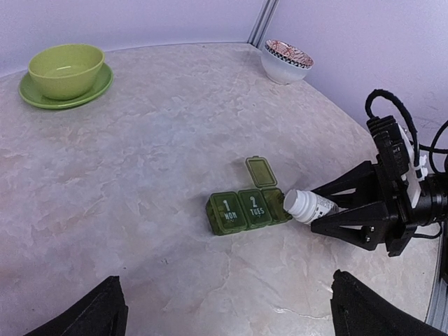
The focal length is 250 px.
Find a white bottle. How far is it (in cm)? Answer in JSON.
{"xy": [306, 206], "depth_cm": 23.6}
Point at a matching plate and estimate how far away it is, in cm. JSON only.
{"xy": [31, 96], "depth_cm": 26.3}
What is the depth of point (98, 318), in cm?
7.2
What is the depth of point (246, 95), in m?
0.443
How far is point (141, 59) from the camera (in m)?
0.426
